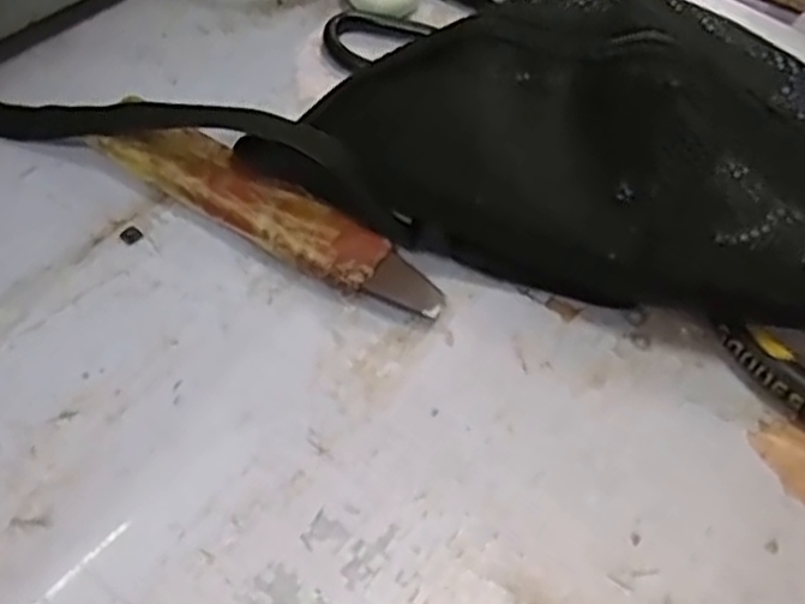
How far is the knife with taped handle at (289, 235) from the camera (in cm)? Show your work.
Opposite edges: (133, 135), (440, 312)
Physical span ≈ 16.3 cm
Apparent span = √((440 − 133)² + (312 − 135)²) = 354 px
Focal length ≈ 890 px
Distance = focal length × physical span ÷ apparent span = 890 × 16.3 ÷ 354 = 41.0 cm
